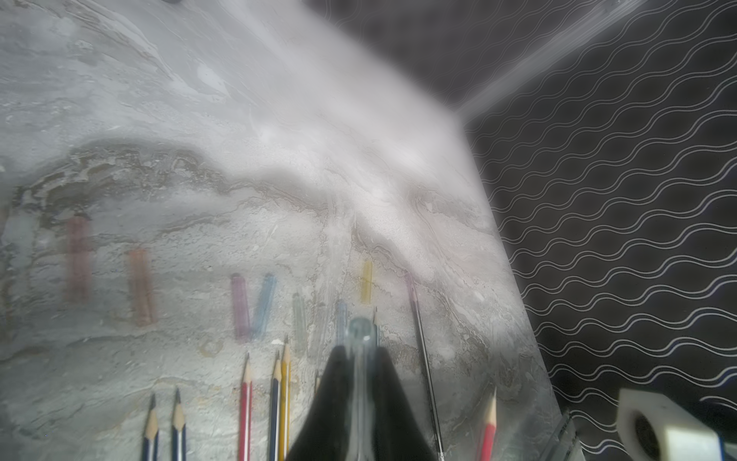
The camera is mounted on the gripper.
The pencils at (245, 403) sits 18.0 centimeters from the camera.
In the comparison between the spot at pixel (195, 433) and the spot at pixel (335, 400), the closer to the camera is the spot at pixel (335, 400).
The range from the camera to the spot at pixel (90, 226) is 16.0 centimeters.
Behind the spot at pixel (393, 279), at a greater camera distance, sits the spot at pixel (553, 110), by 28.5 centimeters.
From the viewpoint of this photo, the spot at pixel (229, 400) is 17.7 centimeters away.
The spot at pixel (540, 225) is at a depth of 60.4 centimeters.
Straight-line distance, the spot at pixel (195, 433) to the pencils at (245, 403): 3.0 centimeters.
